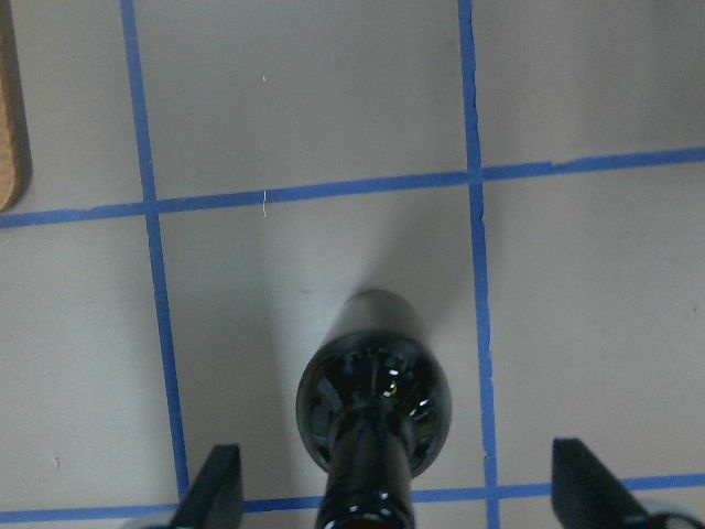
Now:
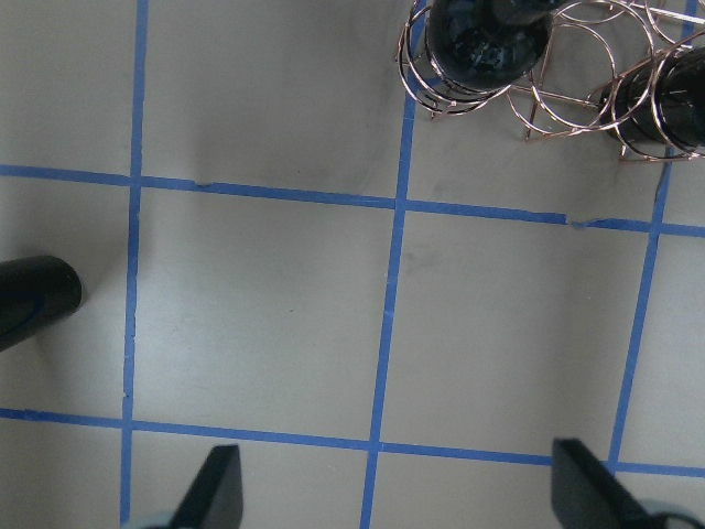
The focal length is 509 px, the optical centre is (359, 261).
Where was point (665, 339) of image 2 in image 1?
out of view
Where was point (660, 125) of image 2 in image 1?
out of view
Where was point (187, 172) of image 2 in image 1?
[540, 152]
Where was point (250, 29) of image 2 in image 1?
out of view
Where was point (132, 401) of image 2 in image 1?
[496, 462]
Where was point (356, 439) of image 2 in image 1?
out of view
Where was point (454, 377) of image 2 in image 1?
out of view
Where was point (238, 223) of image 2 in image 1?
[613, 205]
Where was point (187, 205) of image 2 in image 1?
[545, 194]
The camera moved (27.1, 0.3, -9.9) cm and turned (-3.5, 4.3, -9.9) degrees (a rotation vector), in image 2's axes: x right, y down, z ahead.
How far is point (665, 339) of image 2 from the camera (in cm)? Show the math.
Same point in image 1: out of view, so can't triangulate
Depth ≈ 48.5 cm
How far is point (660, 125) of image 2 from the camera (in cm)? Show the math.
Same point in image 1: out of view, so can't triangulate
Depth ≈ 34.5 cm
